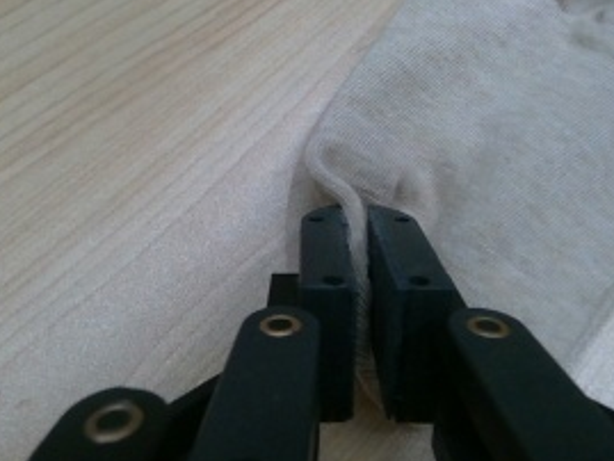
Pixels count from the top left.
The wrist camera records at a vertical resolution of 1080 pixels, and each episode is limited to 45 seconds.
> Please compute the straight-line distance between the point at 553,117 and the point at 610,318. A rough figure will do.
5 centimeters.
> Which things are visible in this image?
A gripper, fabric and a wood-grain surface.
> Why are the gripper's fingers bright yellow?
They are not yellow; they are black.
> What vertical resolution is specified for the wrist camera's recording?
The specified vertical resolution is 1080 pixels.
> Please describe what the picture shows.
A black two-fingered gripper pinches a fold of pale greyish fabric lying on a light surface with a wood-grain pattern.
